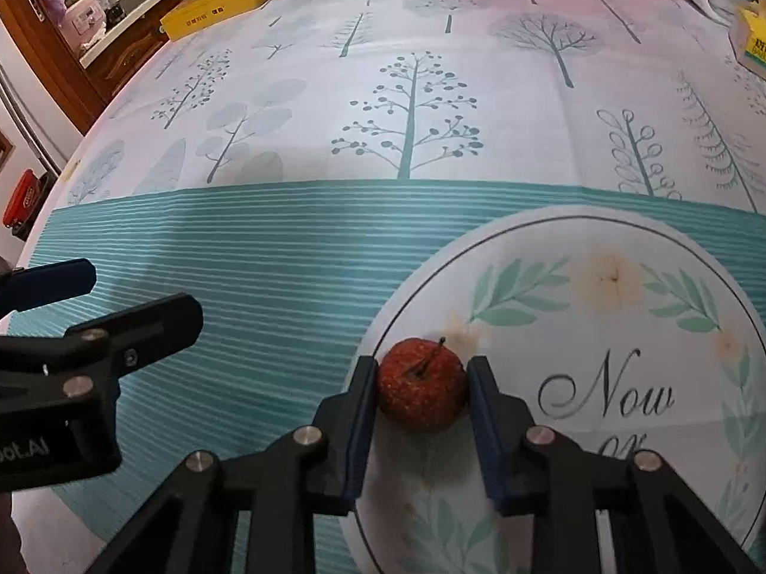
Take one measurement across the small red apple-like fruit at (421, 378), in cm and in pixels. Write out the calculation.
Actual size ≈ 3.1 cm
Endpoints: (421, 338), (421, 433)
Apparent size = 433 − 338 = 95 px
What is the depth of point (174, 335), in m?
0.091
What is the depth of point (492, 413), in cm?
8.9
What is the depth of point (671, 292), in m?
0.130
